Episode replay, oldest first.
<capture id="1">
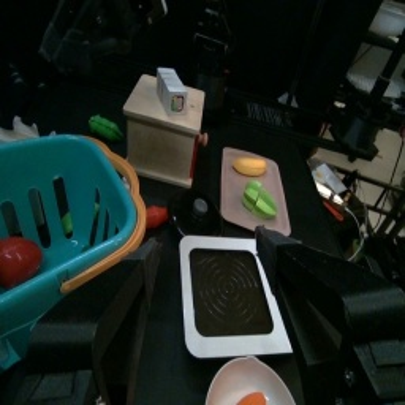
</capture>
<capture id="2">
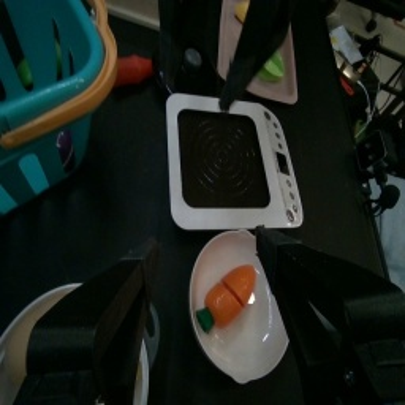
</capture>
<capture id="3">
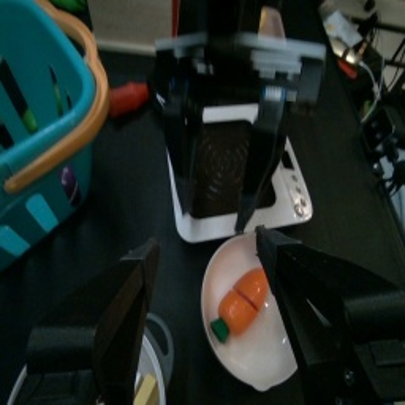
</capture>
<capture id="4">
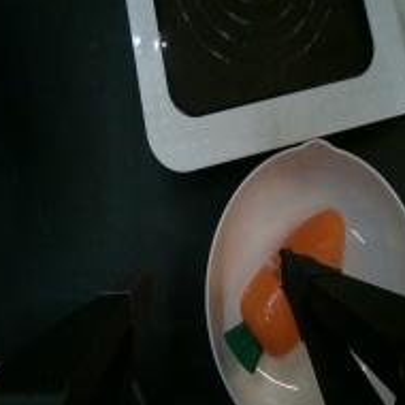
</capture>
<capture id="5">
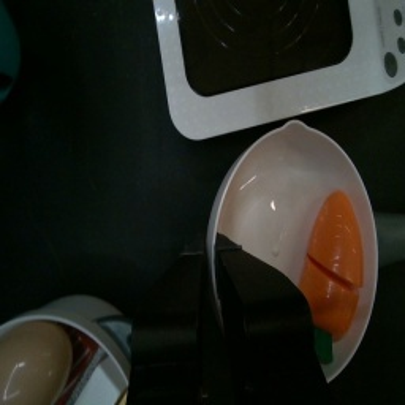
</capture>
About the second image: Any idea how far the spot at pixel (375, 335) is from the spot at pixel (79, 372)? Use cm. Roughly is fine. ~9 centimetres.
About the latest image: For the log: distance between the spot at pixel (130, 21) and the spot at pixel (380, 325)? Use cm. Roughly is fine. ~26 centimetres.
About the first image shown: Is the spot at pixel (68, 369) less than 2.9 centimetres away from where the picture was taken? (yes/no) No.
